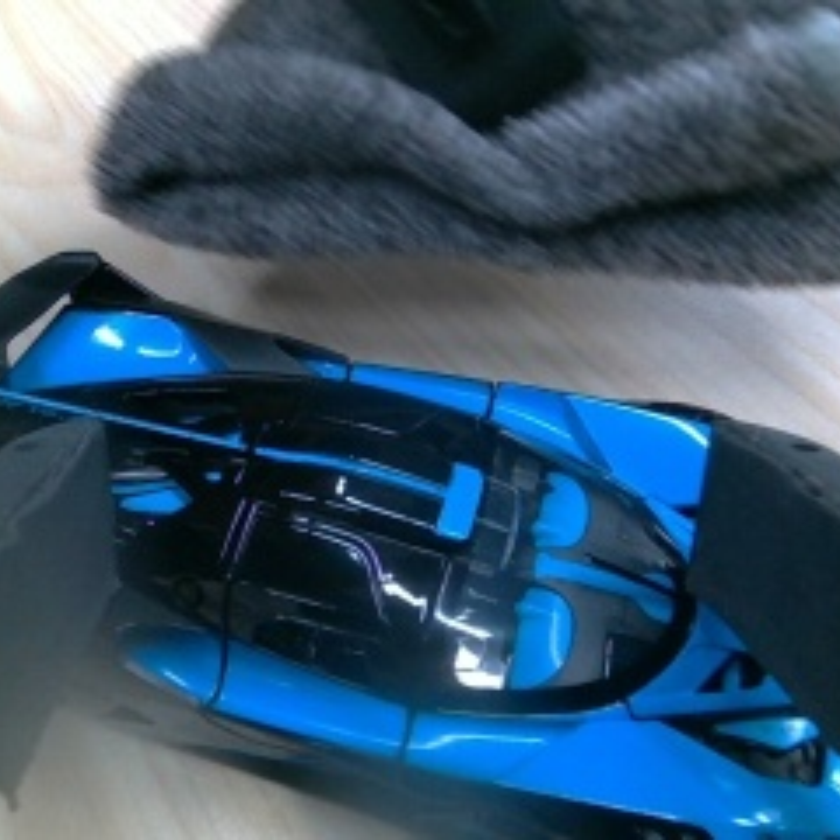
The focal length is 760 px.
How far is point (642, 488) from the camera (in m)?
0.108
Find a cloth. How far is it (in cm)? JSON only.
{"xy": [778, 141], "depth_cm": 9.8}
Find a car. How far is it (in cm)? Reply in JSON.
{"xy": [404, 610], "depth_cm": 9.3}
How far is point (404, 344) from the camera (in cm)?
16.1
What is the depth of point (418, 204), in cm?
12.0
